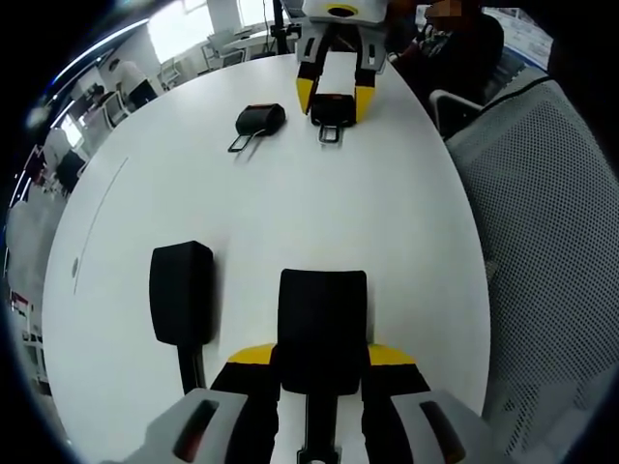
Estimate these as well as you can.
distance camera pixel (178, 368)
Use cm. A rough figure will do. 11 centimeters
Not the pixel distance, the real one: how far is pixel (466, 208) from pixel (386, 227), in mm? 93 millimeters
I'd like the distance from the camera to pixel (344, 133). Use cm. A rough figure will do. 20 centimeters
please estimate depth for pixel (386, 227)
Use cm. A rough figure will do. 15 centimeters
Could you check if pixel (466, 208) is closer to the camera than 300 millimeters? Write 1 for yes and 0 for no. 1
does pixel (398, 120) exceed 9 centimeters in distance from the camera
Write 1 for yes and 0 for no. 1
